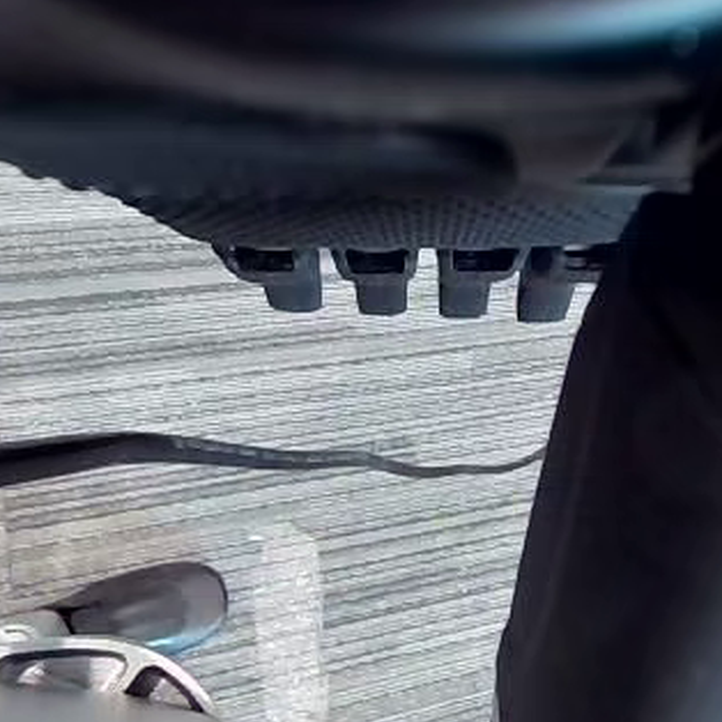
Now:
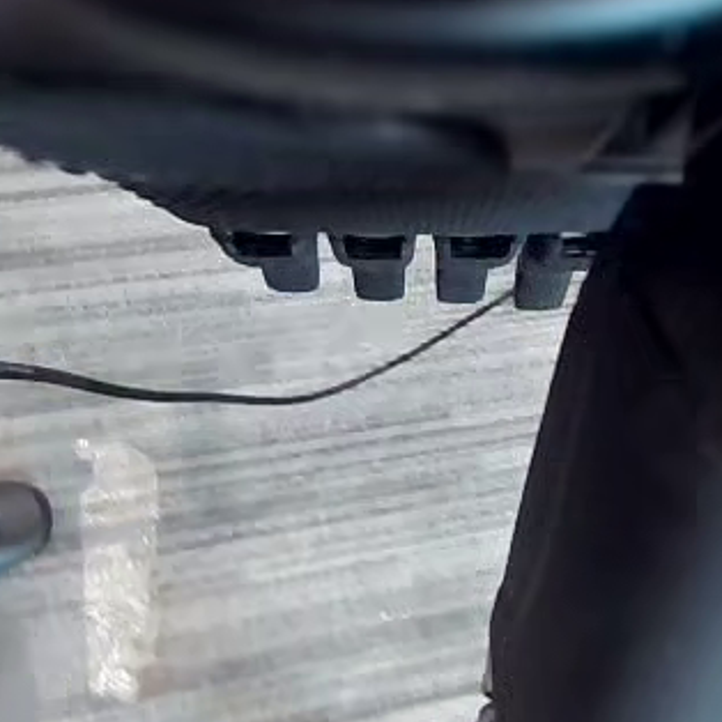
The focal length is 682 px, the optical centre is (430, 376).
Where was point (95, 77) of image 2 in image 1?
on the gripper
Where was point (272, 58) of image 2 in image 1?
on the gripper
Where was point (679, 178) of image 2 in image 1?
on the gripper
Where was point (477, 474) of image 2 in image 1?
hidden
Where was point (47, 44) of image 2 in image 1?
on the gripper
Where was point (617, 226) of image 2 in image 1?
on the gripper
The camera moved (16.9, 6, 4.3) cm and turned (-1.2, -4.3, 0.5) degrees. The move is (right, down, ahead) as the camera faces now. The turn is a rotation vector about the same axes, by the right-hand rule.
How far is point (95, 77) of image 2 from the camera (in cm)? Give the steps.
Same point in image 1: it moves with the camera, so can't triangulate
Depth ≈ 5.0 cm
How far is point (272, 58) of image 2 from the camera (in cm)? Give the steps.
Same point in image 1: it moves with the camera, so can't triangulate
Depth ≈ 4.8 cm
